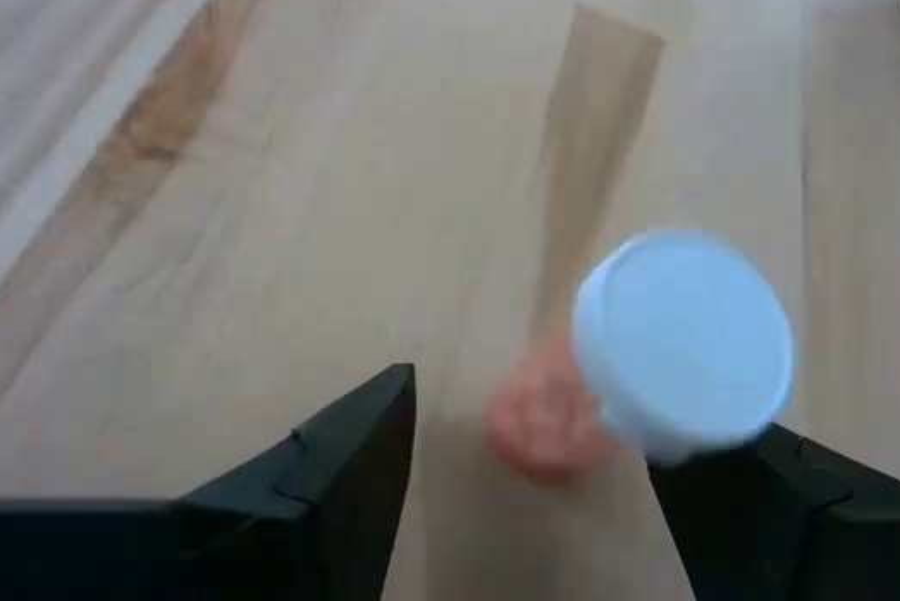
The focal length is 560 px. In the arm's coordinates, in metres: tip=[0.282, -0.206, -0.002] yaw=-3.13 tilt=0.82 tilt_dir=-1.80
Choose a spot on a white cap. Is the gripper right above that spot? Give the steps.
White cap: pixel (685, 403)
Where the gripper would land: (523, 403)
Error right in the image ≈ 0.000 m
Error up in the image ≈ -0.015 m
Image right, in the arm's axes = (cos(yaw), sin(yaw)) = (cos(-3.13), sin(-3.13)) = (-1.000, -0.012)
Image up, in the arm's axes = (-sin(yaw), cos(yaw)) = (0.012, -1.000)
Move = error right × image right + error up × image up = 0.000 × (-1.000, -0.012) + (-0.015) × (0.012, -1.000) = (0.000, 0.015) m
Goal = tip + move = (0.282, -0.206) + (0.000, 0.015) = (0.282, -0.191) m
Distance to move = √(0.000² + 0.015²) = 0.015 m
Lined up (within 0.02 m)? 0.015 < 0.02, so yes
